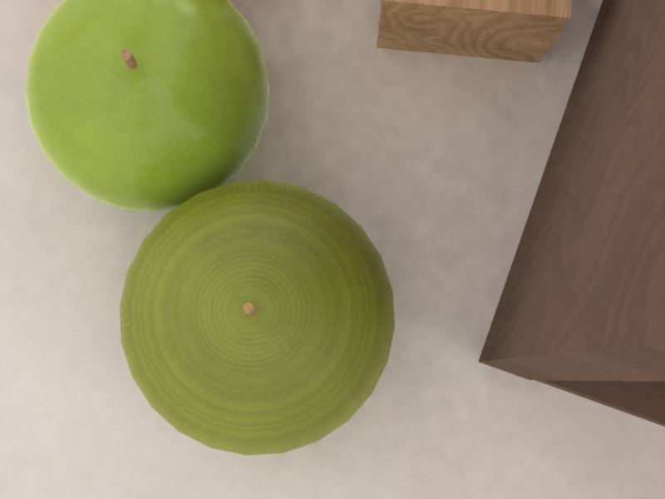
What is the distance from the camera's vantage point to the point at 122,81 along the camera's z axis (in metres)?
0.32

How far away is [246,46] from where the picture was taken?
338 millimetres

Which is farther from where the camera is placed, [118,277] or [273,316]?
[118,277]

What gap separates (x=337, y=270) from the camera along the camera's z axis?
31.7cm

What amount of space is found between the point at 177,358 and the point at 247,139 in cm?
6.3

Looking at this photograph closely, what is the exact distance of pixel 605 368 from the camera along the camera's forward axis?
24.3cm

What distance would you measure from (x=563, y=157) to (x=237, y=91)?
0.09m

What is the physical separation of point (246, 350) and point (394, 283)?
0.259 feet

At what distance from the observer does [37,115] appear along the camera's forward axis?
1.099ft

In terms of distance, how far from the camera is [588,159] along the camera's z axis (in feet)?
0.98

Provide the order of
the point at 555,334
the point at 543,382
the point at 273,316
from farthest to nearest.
1. the point at 543,382
2. the point at 273,316
3. the point at 555,334

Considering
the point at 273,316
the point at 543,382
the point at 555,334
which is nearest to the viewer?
the point at 555,334

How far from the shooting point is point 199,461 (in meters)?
0.37

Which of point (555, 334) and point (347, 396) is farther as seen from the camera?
point (347, 396)

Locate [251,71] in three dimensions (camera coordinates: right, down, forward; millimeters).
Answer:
(-21, -46, 337)

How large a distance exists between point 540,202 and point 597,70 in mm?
41

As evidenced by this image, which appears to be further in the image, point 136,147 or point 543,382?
point 543,382

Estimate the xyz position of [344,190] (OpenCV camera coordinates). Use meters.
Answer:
(0.004, -0.017, 0.380)

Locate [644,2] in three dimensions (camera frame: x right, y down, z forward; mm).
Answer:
(71, -57, 297)

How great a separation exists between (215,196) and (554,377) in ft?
0.32

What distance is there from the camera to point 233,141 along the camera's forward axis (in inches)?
13.25

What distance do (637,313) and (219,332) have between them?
140 millimetres

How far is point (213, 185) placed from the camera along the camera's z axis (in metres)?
0.34
